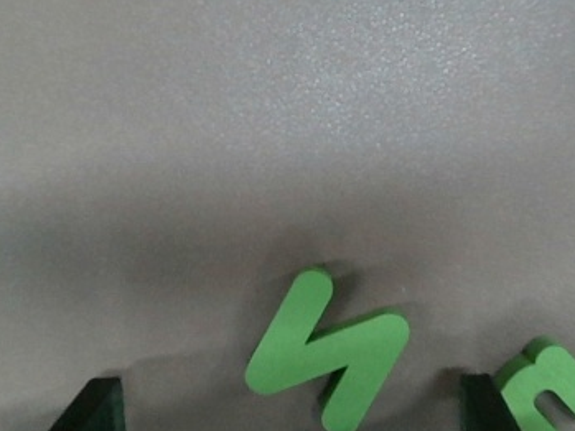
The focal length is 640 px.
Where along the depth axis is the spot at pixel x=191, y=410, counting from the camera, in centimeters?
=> 15.2
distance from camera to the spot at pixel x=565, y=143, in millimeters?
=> 140
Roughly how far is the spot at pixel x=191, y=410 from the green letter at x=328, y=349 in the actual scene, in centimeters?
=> 3.5
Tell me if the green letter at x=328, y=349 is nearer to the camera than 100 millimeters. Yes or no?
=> no
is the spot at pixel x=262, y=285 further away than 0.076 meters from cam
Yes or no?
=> yes
